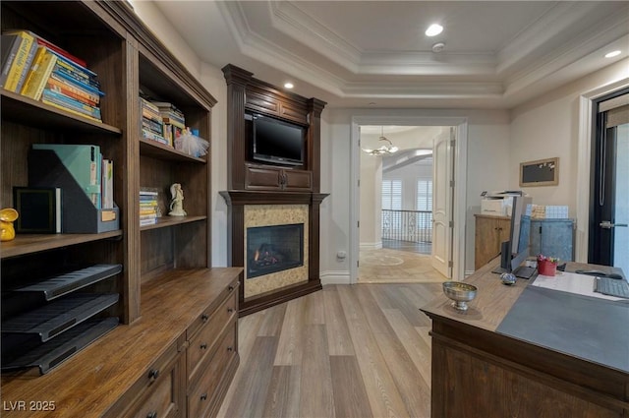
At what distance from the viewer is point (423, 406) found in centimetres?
160

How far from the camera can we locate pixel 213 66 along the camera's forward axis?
2654 mm

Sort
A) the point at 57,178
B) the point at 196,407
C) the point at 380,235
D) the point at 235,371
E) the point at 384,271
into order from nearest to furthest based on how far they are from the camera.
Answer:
the point at 57,178 → the point at 196,407 → the point at 235,371 → the point at 384,271 → the point at 380,235

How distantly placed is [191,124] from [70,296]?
1423 mm

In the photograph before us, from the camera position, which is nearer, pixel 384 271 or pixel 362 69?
pixel 362 69

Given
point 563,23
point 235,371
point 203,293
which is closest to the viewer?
point 203,293

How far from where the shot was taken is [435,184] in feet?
15.6

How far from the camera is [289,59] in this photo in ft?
9.13

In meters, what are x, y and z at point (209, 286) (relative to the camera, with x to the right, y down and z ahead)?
(-0.67, 0.50, 1.64)

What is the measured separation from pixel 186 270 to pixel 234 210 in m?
0.96

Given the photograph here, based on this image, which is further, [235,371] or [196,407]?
[235,371]

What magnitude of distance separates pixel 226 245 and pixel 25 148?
1.90 meters

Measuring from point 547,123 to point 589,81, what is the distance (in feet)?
1.89

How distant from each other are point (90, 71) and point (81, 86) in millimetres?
111

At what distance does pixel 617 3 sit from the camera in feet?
6.81

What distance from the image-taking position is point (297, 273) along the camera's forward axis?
3395 millimetres

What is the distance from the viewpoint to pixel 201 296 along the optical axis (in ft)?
4.88

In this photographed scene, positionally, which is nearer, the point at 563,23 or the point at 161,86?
the point at 161,86

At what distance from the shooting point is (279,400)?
64.7 inches

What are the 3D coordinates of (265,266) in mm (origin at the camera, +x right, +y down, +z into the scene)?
(-599, 702, 3162)

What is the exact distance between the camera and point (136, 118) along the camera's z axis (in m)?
1.16

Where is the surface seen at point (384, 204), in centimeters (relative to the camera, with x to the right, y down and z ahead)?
(300, -21, 1097)

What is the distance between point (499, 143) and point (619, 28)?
1.80 meters
